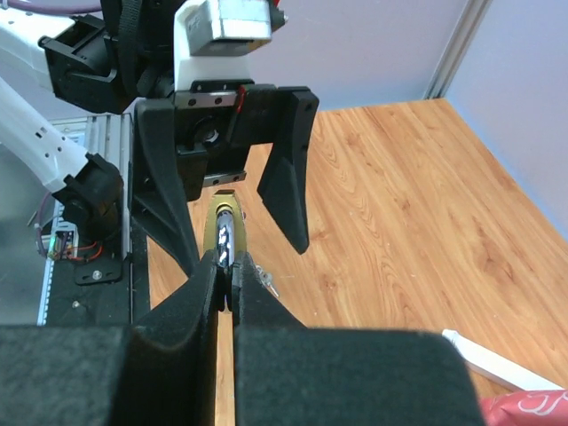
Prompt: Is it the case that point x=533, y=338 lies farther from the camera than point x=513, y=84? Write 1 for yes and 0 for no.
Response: 0

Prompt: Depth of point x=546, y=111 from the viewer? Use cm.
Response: 70.9 cm.

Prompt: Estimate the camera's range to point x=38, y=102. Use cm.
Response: 71.8 cm.

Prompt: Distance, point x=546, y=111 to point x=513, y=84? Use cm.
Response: 9.0 cm.

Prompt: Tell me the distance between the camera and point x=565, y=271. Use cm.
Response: 66.4 cm.

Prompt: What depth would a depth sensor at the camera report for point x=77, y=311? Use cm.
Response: 52.0 cm.

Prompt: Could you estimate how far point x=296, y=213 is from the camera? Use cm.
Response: 30.1 cm.

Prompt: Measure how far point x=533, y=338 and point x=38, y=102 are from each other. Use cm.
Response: 95.2 cm.

